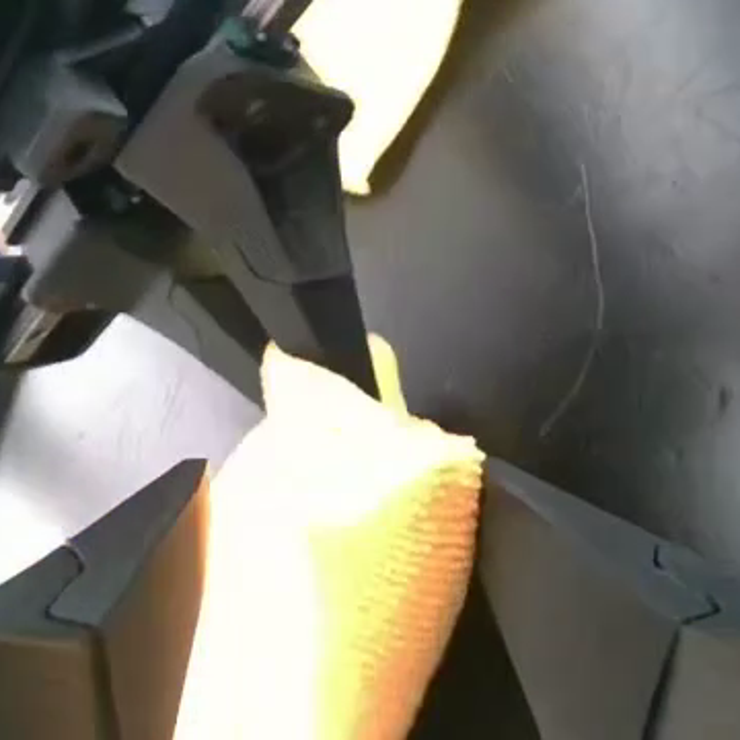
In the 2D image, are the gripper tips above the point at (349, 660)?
Yes.
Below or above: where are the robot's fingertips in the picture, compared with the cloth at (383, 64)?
The robot's fingertips appear below the cloth at (383, 64) in the picture.
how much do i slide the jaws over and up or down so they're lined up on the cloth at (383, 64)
31 mm right and 83 mm up should do it.
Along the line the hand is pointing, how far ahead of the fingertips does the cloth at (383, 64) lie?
Looks like 202 mm.
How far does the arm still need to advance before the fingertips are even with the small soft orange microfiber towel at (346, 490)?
9 mm in the pointing direction.
